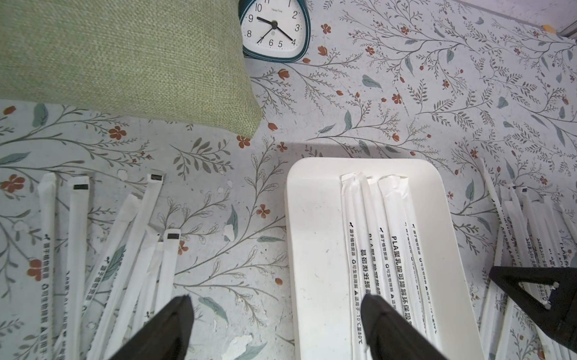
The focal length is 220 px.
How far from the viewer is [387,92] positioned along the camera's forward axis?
326 millimetres

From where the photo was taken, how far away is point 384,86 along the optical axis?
12.87 inches

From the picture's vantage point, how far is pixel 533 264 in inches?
11.43

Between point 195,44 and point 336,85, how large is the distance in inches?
7.87

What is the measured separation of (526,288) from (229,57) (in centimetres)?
41.6

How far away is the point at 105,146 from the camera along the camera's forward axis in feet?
0.689

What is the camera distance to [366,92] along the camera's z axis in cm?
31.5

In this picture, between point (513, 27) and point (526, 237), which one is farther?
point (513, 27)

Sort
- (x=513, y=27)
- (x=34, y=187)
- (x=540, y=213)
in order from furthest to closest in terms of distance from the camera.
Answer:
(x=513, y=27), (x=540, y=213), (x=34, y=187)

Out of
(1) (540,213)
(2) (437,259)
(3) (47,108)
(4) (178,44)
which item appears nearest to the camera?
(4) (178,44)

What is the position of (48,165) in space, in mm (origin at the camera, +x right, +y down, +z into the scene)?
(-215, -12, 192)

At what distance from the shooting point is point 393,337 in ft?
0.235

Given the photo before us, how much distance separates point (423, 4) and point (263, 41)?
0.343m

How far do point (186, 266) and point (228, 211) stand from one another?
0.060 metres

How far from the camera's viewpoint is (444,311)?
24.6 centimetres

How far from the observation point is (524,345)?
10.65 inches

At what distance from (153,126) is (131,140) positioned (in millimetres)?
25

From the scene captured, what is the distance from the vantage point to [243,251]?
0.715 ft

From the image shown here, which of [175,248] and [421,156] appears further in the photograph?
[421,156]

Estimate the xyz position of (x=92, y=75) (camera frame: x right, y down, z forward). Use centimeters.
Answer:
(-13.3, -6.6, 14.7)

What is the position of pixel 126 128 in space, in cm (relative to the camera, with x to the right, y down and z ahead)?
(-16.4, -4.8, 22.0)

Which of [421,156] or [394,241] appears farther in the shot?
[421,156]

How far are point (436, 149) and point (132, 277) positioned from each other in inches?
15.30
